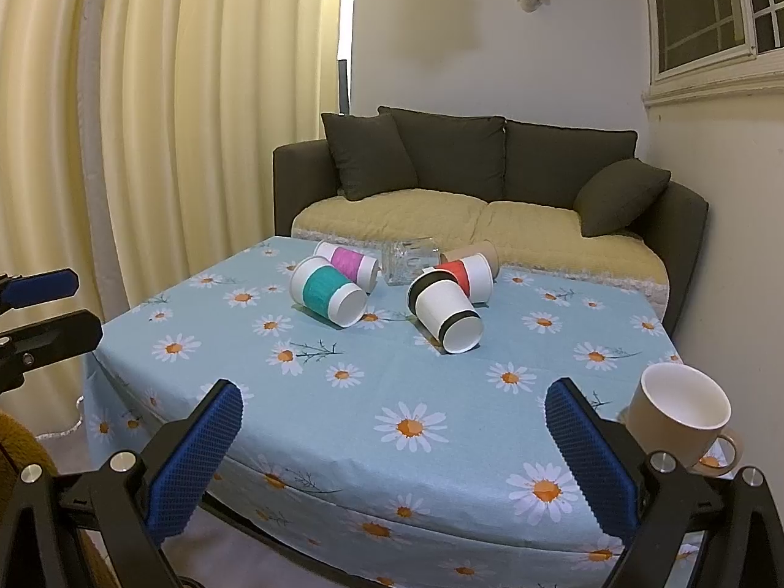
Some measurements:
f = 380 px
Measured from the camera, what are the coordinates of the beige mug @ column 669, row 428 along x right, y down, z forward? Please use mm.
(220, 117, 220)
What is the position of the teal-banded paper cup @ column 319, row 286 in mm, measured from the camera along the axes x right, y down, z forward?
(-92, 8, 473)
